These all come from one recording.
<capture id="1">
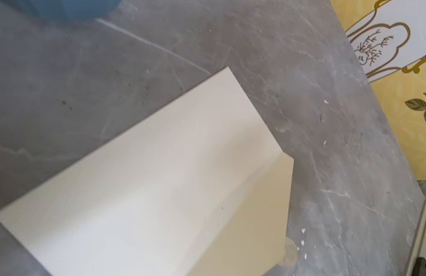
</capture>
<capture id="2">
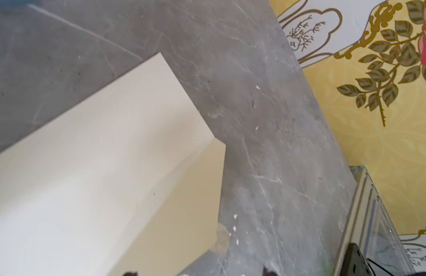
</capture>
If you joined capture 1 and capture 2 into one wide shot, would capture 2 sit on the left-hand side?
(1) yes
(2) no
(2)
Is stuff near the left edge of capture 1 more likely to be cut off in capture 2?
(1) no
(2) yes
(2)
